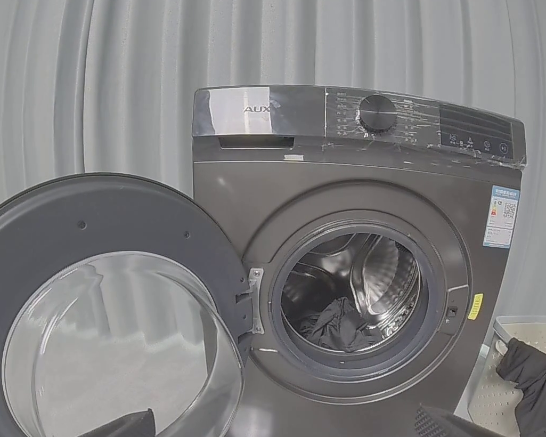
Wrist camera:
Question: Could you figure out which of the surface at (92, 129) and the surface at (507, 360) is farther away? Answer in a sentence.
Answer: From the camera's viewpoint, the farther of the surface at (92, 129) and the surface at (507, 360) is the surface at (92, 129).

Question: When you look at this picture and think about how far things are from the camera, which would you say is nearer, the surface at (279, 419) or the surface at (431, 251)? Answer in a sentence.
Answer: Between the surface at (279, 419) and the surface at (431, 251), the lens is nearest to the surface at (431, 251).

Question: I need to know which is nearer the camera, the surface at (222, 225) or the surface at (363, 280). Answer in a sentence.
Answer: The nearer to the camera, of the surface at (222, 225) and the surface at (363, 280), is the surface at (222, 225).

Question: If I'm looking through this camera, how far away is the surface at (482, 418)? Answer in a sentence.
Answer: The z-distance from the camera to the surface at (482, 418) is 565mm.

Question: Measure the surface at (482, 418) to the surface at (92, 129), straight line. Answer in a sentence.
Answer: As the crow flies, the surface at (482, 418) to the surface at (92, 129) is 1693mm.

